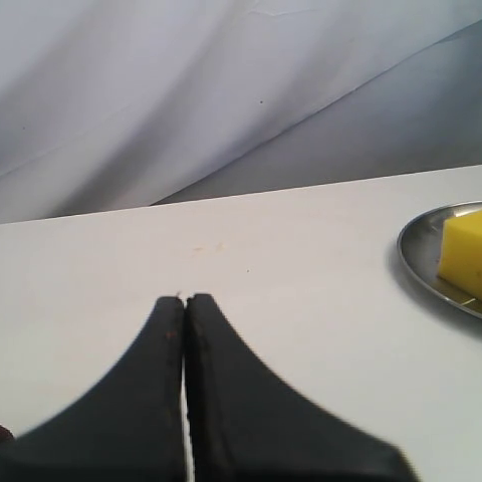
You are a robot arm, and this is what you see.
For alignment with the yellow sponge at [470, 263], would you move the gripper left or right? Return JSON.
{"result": "right"}
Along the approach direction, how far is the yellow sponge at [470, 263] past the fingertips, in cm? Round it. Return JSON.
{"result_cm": 29}
